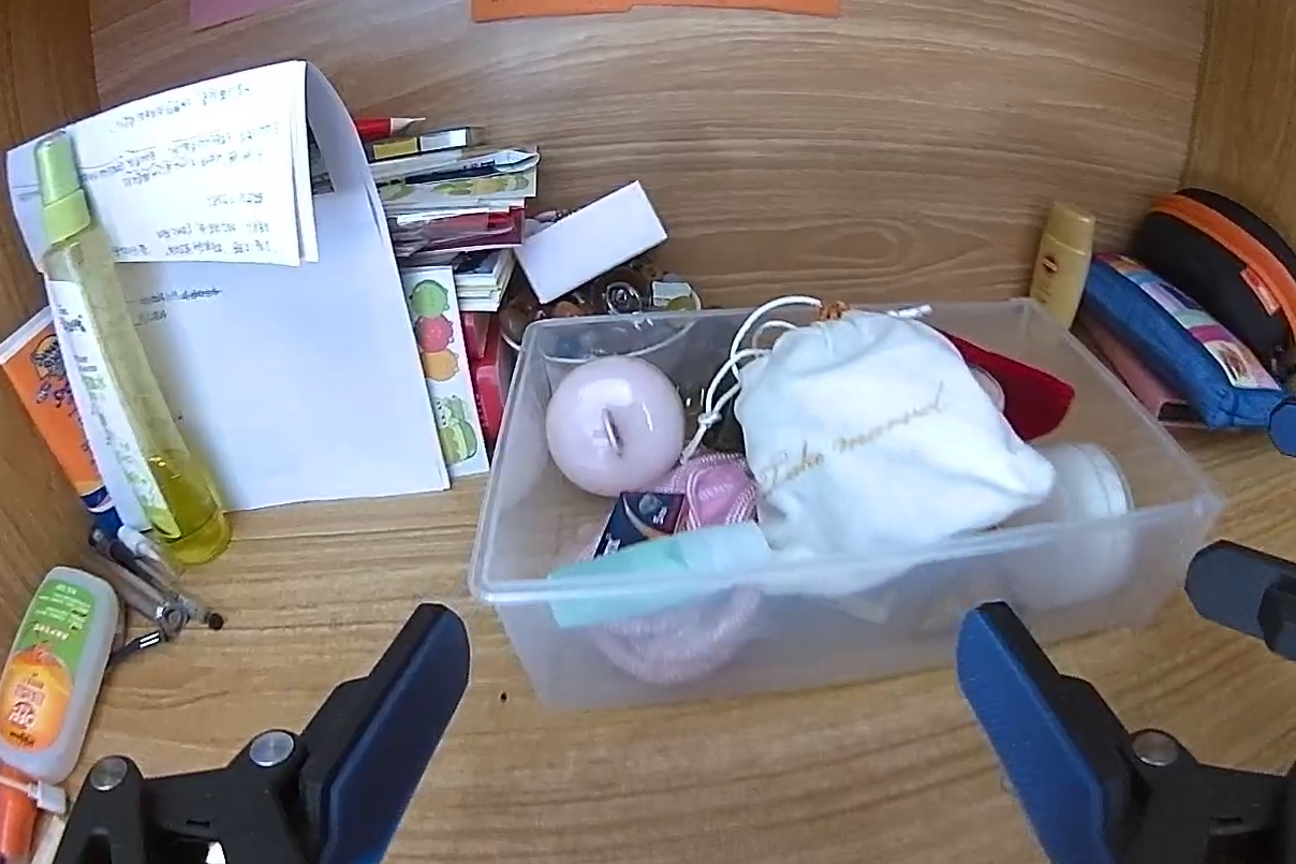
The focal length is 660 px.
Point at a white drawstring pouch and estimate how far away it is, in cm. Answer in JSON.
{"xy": [878, 447], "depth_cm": 20.8}
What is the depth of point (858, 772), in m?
0.199
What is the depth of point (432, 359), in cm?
28.3
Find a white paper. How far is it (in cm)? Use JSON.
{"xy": [288, 374], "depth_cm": 26.0}
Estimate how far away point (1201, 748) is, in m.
0.186
